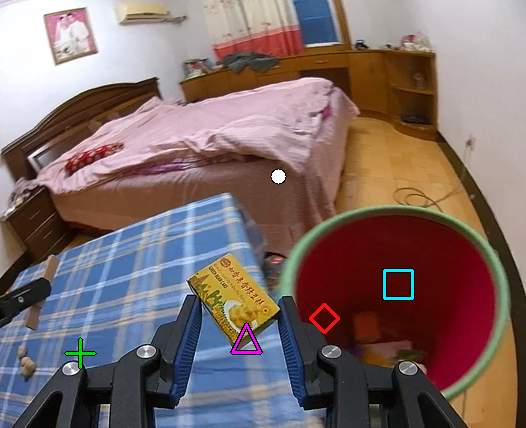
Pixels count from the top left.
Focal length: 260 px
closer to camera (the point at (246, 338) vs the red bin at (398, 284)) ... The point at (246, 338)
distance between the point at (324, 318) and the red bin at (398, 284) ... 126 mm
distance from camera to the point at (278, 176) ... 805 mm
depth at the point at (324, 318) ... 364 mm
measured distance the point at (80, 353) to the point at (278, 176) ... 701 mm
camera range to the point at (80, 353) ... 224 mm
